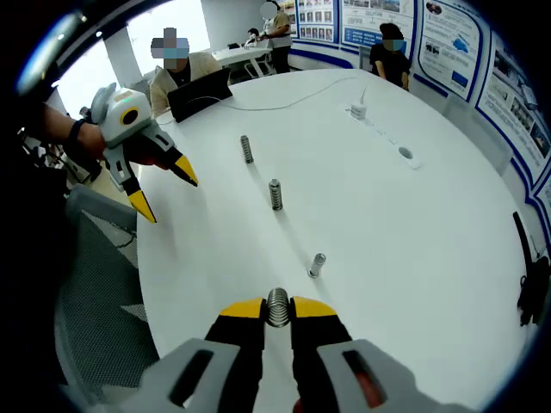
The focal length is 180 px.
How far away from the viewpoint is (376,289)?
0.656ft

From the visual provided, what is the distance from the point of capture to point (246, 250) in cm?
24.4

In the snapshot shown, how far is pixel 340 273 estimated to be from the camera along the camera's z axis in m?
0.218

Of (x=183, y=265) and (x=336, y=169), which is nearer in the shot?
(x=183, y=265)

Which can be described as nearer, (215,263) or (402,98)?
(215,263)

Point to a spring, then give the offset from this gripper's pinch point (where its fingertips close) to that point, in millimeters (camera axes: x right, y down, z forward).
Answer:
(277,306), offset (-5, -1, -19)

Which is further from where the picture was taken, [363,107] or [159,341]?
[363,107]

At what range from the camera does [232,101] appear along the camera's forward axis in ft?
1.720

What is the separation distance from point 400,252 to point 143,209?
1.171 ft

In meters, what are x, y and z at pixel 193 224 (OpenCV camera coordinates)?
(-0.140, 0.018, 0.273)

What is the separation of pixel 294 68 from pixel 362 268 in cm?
403.3

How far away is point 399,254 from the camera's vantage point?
0.221 meters

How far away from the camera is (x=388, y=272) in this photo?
0.688 feet

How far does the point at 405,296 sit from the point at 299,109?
0.493m

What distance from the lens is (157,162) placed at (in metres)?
0.225

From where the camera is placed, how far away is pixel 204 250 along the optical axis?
24.7cm

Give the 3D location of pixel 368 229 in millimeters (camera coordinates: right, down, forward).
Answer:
(133, 24, 247)

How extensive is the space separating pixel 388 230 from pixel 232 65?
95.85 inches
